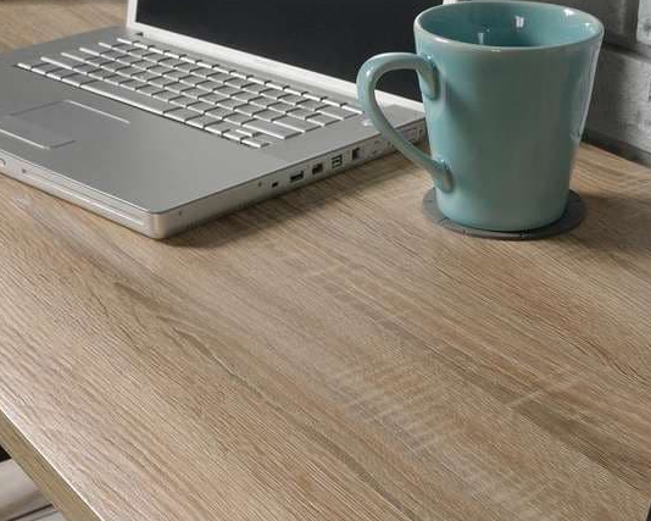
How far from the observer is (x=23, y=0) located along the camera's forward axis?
1125 mm

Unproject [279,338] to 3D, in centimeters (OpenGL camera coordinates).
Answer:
(-2, -4, -59)

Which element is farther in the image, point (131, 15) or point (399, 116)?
point (131, 15)

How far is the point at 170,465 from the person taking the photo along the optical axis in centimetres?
49

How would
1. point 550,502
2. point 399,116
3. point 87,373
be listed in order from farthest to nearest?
point 399,116
point 87,373
point 550,502

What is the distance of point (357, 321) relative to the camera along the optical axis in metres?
0.60

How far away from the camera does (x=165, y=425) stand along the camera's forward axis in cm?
52

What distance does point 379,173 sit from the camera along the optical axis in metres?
0.78

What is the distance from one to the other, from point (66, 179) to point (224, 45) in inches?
9.5

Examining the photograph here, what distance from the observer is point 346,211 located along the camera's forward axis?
2.40 ft

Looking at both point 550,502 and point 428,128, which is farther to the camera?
point 428,128

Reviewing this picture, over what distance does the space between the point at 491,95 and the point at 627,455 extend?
23 cm

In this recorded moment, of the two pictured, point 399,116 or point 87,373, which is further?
point 399,116

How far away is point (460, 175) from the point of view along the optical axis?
2.26 feet

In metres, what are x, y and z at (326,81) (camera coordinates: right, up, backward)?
(0.00, 0.12, -0.86)

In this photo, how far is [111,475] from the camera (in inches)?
19.1

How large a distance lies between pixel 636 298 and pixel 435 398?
0.15 meters

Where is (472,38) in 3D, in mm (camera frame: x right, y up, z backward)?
(88, 133, -739)

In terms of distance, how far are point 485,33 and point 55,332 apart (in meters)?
0.32

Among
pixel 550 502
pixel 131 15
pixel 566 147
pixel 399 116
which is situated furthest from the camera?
pixel 131 15

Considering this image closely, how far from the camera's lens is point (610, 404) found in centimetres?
53

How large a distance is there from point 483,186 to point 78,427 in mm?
278

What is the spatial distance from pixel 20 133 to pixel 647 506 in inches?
19.3
